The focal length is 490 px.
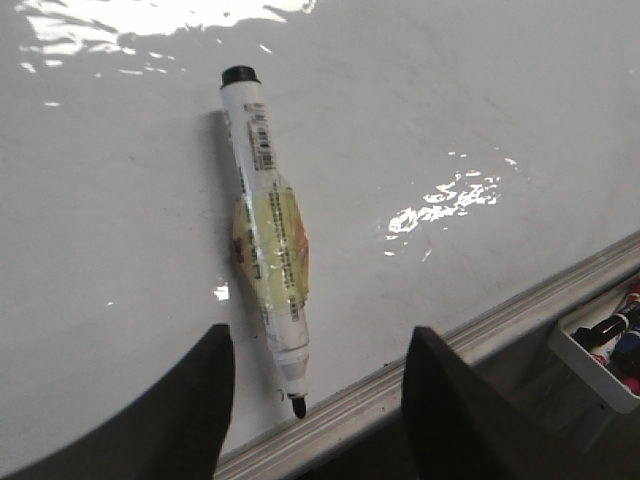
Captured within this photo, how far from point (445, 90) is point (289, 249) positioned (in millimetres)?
124

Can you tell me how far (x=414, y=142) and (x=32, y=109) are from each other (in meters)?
0.157

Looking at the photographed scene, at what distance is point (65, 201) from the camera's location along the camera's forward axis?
17.1 centimetres

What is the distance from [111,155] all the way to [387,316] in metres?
0.131

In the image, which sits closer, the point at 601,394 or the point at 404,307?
the point at 404,307

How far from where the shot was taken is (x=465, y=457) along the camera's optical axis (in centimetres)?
7.7

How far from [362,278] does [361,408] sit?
54mm

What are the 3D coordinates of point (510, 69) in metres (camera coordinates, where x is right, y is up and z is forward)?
(0.101, 0.080, 0.264)

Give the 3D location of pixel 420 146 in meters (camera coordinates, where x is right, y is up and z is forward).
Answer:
(0.048, 0.035, 0.236)

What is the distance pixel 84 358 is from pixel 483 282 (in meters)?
0.179

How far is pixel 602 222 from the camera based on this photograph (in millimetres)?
286

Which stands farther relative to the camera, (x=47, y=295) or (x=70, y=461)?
(x=47, y=295)

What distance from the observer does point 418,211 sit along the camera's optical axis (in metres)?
0.233

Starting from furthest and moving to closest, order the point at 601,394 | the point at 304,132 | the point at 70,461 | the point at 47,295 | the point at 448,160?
the point at 601,394
the point at 448,160
the point at 304,132
the point at 47,295
the point at 70,461

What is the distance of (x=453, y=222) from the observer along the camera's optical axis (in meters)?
0.241

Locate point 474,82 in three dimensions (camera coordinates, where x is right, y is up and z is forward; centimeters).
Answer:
(7.9, 7.0, 25.3)

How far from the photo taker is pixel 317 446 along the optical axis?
0.644ft

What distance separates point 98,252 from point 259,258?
0.056 metres

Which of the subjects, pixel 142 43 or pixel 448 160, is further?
pixel 448 160

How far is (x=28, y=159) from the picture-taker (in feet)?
0.551

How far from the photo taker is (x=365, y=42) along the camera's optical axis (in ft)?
0.748

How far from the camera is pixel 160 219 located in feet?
0.601

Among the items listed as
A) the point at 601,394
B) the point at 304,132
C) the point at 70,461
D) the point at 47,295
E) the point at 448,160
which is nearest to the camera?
the point at 70,461
